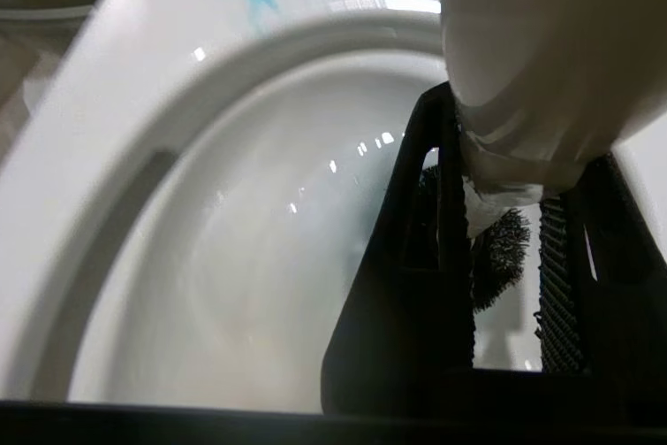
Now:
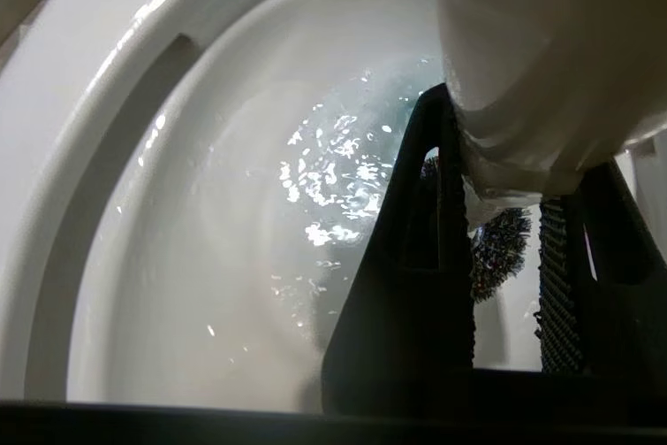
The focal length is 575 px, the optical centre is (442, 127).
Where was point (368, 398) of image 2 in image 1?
on the gripper
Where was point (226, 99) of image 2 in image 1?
[208, 195]
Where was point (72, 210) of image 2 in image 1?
[53, 335]
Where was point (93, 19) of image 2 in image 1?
[63, 153]
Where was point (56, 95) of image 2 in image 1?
[31, 232]
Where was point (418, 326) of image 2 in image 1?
on the gripper
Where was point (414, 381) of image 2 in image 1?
on the gripper
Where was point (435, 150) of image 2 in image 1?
on the gripper
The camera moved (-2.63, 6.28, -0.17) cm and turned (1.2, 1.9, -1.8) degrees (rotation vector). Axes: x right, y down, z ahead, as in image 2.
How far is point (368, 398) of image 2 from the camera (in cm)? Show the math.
Same point in image 1: it moves with the camera, so can't triangulate
Depth by eye: about 6.8 cm
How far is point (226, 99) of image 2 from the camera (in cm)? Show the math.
Same point in image 1: (208, 195)
Lens distortion: small
Corrected for the turn = (208, 195) rotated by (-1.2, -1.9, 1.8) degrees = (183, 200)
Shift in y = 200 - 99 = 101 px
Pixels from centre = 200 - 127 = 73 px
Depth = (focal length * move down - pixels from centre * move ahead) / shift = (575 * 6.28 - 73 * (-0.17)) / 101 = (3611 - (-12.41)) / 101 = 3623.41 / 101 = 35.9 cm
